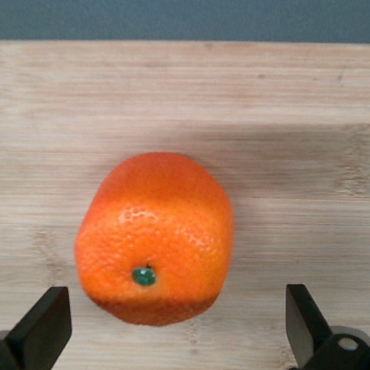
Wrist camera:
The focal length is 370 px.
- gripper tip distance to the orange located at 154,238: 5.0 cm
